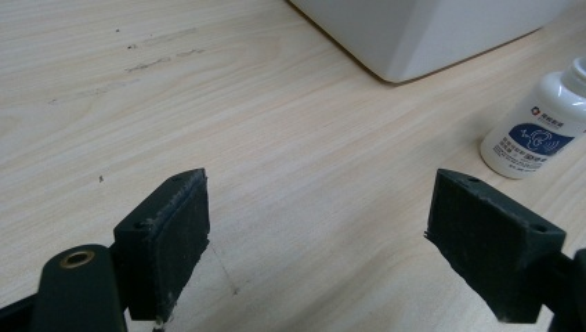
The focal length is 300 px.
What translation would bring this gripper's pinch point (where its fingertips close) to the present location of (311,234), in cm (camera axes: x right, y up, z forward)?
(-0.1, -2.4, 2.5)

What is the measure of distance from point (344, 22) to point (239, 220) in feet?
0.53

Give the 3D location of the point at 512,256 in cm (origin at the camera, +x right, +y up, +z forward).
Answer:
(5.0, -2.0, 6.7)

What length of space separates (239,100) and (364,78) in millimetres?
89

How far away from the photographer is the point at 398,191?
0.517 feet

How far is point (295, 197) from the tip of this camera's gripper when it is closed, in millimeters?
38

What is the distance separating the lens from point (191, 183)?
8.6cm

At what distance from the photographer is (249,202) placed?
14.5 cm

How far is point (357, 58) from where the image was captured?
218 millimetres

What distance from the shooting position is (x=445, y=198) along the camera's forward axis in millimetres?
89

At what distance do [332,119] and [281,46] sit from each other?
0.08m

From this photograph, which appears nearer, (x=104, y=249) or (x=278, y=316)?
(x=104, y=249)

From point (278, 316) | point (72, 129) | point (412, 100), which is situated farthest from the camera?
point (412, 100)

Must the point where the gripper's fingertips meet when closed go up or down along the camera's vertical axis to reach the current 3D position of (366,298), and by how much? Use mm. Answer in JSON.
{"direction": "down", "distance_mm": 48}

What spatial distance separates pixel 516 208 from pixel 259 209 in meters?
0.10

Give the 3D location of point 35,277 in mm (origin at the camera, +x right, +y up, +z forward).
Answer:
(-101, -43, 116)

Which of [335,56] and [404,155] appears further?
[335,56]

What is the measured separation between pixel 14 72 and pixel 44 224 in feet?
0.37

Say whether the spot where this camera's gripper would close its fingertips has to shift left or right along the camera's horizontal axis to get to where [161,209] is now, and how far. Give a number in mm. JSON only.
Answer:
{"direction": "left", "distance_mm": 41}

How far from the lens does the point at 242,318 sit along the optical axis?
0.12m

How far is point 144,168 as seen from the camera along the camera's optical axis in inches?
5.93

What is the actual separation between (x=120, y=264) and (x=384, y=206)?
0.396 ft

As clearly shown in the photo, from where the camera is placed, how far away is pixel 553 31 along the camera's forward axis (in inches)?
11.20

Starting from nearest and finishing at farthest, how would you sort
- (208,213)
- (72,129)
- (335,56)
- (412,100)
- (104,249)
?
(104,249), (208,213), (72,129), (412,100), (335,56)

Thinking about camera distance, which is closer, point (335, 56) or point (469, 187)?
point (469, 187)

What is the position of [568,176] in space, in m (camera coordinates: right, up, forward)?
(0.164, -0.006, 0.177)

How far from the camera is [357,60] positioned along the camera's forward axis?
22.2 cm
